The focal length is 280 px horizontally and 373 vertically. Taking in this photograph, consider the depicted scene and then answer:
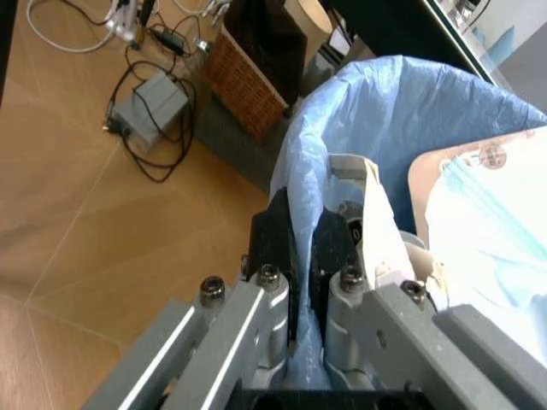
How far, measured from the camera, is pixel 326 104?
0.12 metres

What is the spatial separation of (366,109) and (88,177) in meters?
0.82

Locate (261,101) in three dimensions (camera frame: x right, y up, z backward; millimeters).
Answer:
(-30, 280, -976)

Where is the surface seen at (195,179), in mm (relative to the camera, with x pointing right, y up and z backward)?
(-262, 70, -963)

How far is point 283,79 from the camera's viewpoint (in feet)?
3.30

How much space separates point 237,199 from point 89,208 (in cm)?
47.4

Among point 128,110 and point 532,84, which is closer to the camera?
point 128,110

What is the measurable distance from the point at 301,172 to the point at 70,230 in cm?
78.1

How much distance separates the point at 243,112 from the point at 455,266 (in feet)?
3.03

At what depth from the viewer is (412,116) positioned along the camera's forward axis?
0.538 ft

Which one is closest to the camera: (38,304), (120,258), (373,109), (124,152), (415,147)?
(373,109)

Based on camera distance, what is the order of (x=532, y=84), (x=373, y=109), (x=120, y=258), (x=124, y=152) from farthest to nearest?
(x=532, y=84) > (x=124, y=152) > (x=120, y=258) > (x=373, y=109)

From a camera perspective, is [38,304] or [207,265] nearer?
[38,304]

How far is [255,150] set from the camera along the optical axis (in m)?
1.05

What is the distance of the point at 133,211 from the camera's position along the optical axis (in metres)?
0.80

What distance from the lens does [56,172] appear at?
2.345 feet

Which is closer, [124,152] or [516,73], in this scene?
[124,152]

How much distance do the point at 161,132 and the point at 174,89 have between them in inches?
6.61

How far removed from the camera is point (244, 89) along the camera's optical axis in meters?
0.96

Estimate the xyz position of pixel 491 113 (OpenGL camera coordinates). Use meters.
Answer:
(0.131, 0.042, -0.162)

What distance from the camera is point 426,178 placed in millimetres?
170

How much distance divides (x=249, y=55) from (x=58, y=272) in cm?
70.4

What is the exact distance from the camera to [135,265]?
0.74 m
